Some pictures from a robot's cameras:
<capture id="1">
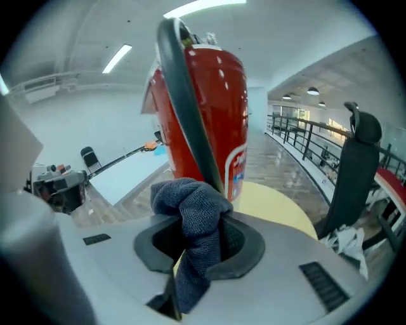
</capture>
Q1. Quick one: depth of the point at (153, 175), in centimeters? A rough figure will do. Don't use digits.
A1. Fifty-nine centimetres

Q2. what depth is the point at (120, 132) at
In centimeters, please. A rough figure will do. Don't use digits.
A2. Three hundred seven centimetres

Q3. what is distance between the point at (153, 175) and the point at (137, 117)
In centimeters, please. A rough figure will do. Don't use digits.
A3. Four hundred forty-eight centimetres

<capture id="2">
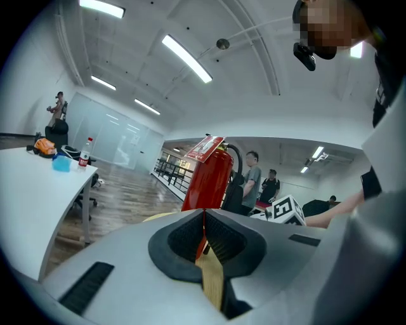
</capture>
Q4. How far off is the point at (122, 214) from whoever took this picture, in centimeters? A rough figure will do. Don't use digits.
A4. One hundred fourteen centimetres

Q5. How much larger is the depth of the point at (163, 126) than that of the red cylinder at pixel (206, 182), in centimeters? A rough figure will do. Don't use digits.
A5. Four hundred fifty-seven centimetres

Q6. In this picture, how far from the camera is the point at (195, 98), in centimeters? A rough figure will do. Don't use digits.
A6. Three hundred forty centimetres

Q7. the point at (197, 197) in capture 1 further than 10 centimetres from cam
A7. No

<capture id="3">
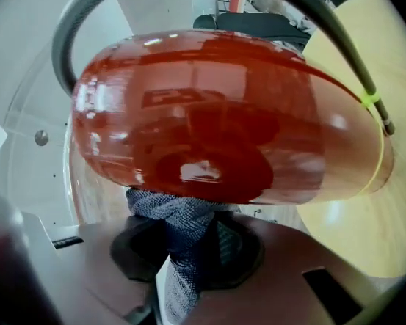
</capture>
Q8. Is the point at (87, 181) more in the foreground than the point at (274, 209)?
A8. No

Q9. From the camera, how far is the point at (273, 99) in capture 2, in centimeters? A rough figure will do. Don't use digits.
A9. One hundred eighty-eight centimetres

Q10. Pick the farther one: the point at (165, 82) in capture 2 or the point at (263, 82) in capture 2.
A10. The point at (165, 82) in capture 2

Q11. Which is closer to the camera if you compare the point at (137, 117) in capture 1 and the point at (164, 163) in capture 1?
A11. The point at (164, 163) in capture 1

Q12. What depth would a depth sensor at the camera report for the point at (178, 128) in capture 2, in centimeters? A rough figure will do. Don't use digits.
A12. Four hundred forty-six centimetres

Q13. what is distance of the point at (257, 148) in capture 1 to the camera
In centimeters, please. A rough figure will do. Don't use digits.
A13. Two hundred seventy-five centimetres

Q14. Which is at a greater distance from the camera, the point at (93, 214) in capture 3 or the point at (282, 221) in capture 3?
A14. The point at (93, 214) in capture 3

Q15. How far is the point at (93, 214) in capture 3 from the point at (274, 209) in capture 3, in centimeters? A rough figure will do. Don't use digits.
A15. Four hundred sixteen centimetres

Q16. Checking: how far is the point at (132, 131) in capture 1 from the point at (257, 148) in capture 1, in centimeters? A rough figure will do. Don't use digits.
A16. Four hundred ninety-two centimetres

